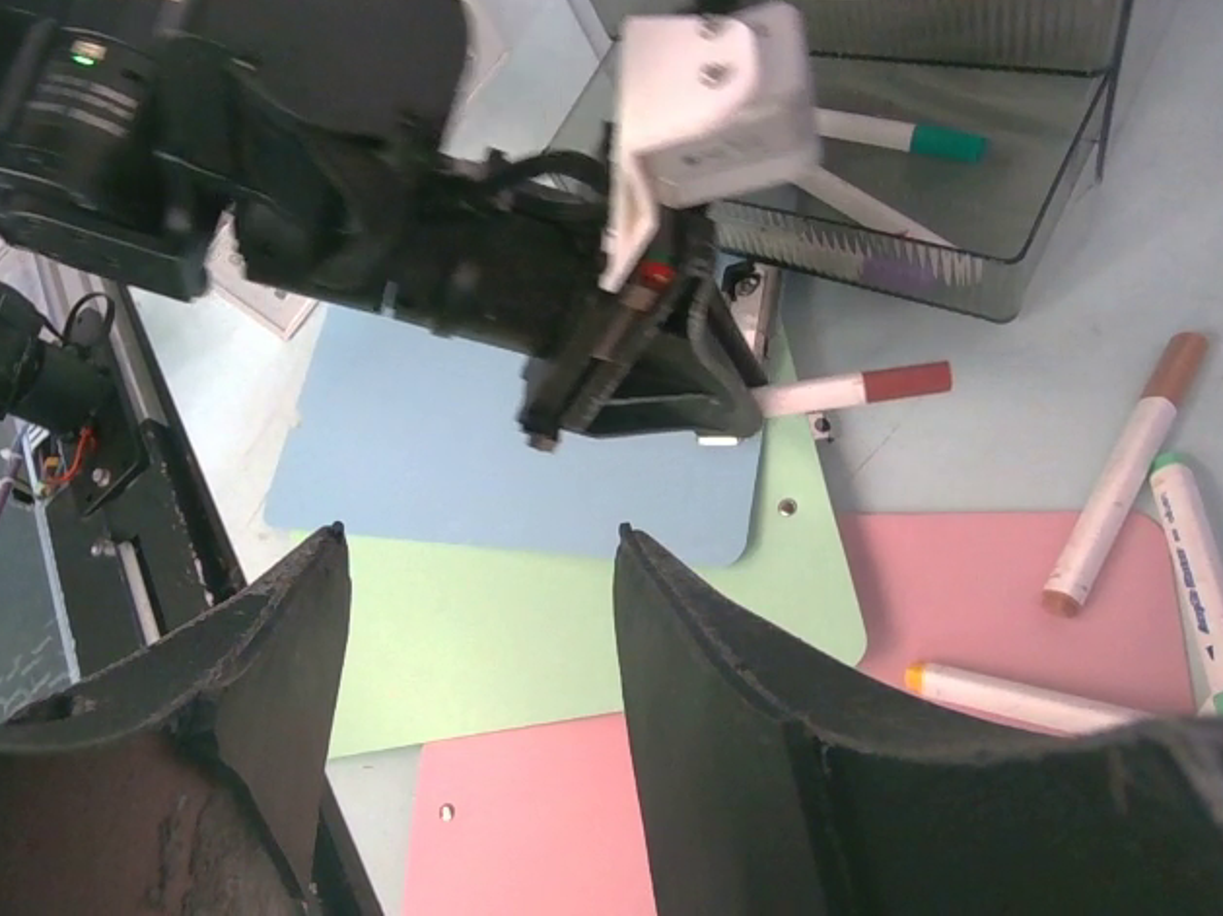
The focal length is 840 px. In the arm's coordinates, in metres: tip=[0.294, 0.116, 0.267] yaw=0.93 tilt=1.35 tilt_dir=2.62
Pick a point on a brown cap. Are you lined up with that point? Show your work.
Brown cap: pixel (1183, 352)
Spot straight below the gripper: (766, 710)
Error right in the image ≈ 0.175 m
Error up in the image ≈ 0.120 m
Image right, in the arm's axes = (cos(yaw), sin(yaw)) = (cos(0.93), sin(0.93)) = (0.598, 0.802)
Image up, in the arm's axes = (-sin(yaw), cos(yaw)) = (-0.802, 0.598)
Move = error right · image right + error up · image up = 0.175 · (0.598, 0.802) + 0.120 · (-0.802, 0.598) = (0.008, 0.212) m
Goal = tip + move = (0.294, 0.116) + (0.008, 0.212) = (0.302, 0.328) m
Distance to move = √(0.008² + 0.212²) = 0.212 m
Lined up (within 0.02 m)? 0.212 ≥ 0.02, so no
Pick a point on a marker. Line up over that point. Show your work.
Marker: pixel (1115, 493)
Spot straight below the gripper: (766, 710)
Error right in the image ≈ 0.140 m
Error up in the image ≈ 0.068 m
Image right, in the arm's axes = (cos(yaw), sin(yaw)) = (cos(0.93), sin(0.93)) = (0.598, 0.802)
Image up, in the arm's axes = (-sin(yaw), cos(yaw)) = (-0.802, 0.598)
Move = error right · image right + error up · image up = 0.140 · (0.598, 0.802) + 0.068 · (-0.802, 0.598) = (0.029, 0.153) m
Goal = tip + move = (0.294, 0.116) + (0.029, 0.153) = (0.323, 0.269) m
Distance to move = √(0.029² + 0.153²) = 0.156 m
Lined up already (within 0.02 m)? 0.156 ≥ 0.02, so no
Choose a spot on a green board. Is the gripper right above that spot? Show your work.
Green board: pixel (479, 654)
Spot straight below the gripper: (766, 710)
Error right in the image ≈ -0.136 m
Error up in the image ≈ 0.035 m
Image right, in the arm's axes = (cos(yaw), sin(yaw)) = (cos(0.93), sin(0.93)) = (0.598, 0.802)
Image up, in the arm's axes = (-sin(yaw), cos(yaw)) = (-0.802, 0.598)
Move = error right · image right + error up · image up = -0.136 · (0.598, 0.802) + 0.035 · (-0.802, 0.598) = (-0.109, -0.088) m
Goal = tip + move = (0.294, 0.116) + (-0.109, -0.088) = (0.185, 0.028) m
Distance to move = √((-0.109)² + (-0.088)²) = 0.140 m
Lined up (within 0.02 m)? 0.140 ≥ 0.02, so no
